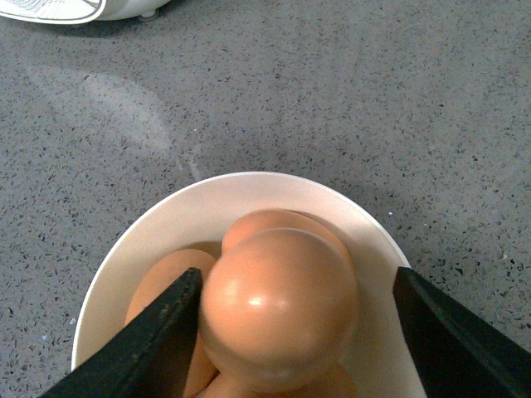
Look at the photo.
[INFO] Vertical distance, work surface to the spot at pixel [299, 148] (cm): 0.0
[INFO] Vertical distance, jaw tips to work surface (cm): 5.9
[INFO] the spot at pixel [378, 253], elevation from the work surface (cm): 4.3
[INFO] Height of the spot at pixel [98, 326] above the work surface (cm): 3.9
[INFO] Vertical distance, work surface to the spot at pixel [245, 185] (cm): 4.6
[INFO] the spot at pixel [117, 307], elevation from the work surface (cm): 3.6
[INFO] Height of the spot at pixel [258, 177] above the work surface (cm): 4.8
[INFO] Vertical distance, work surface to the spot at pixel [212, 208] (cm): 3.9
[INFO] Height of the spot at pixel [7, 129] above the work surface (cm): 0.0
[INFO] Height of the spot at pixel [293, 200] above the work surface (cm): 4.3
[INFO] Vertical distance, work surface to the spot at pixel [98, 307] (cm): 4.1
